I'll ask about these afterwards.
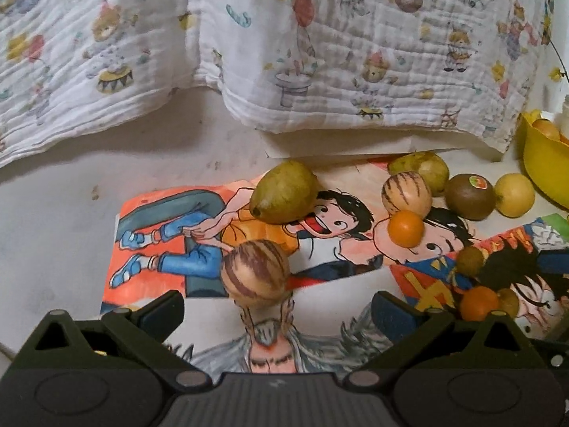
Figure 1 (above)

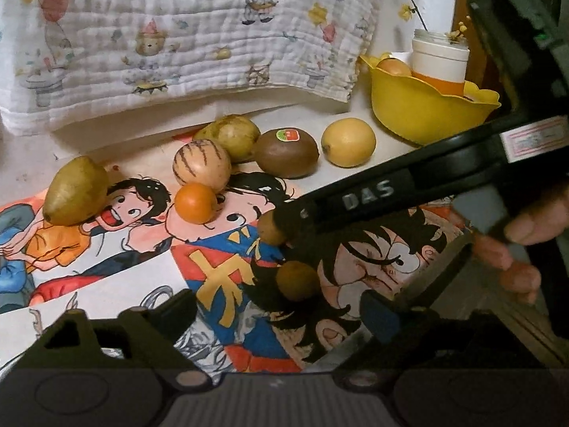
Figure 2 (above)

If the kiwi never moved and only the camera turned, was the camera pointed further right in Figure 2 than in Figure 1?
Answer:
Yes
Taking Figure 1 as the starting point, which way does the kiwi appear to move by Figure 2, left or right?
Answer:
Left
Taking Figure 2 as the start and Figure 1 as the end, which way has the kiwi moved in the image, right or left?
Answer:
Right
